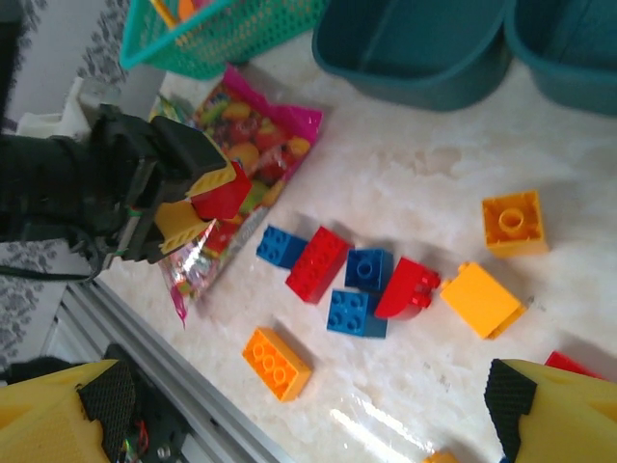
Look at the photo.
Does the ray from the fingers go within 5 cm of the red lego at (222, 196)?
No.
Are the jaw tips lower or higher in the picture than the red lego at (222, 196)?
Lower.
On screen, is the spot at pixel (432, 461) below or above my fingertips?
Below.
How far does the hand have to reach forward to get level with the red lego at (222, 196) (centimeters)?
22
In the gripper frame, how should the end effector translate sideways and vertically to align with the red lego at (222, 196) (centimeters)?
left: 7 / down: 3
